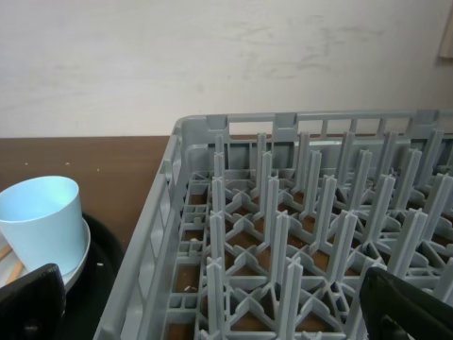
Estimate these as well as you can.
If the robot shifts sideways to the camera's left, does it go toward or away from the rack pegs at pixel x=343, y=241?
Away from
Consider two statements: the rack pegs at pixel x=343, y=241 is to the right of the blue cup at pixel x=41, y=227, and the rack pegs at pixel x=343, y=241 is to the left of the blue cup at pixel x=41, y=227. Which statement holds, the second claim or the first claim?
The first claim
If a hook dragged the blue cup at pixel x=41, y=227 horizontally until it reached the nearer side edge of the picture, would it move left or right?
Left
